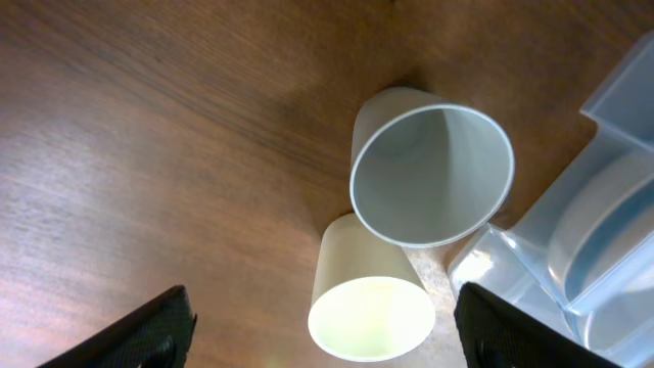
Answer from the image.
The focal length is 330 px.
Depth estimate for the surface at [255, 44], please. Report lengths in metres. 0.204 m.
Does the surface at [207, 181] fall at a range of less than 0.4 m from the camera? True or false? True.
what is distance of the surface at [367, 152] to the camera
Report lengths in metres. 0.237 m.
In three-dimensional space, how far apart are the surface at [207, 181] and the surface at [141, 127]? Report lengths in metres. 0.057 m.
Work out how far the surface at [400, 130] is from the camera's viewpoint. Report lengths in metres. 0.230 m.
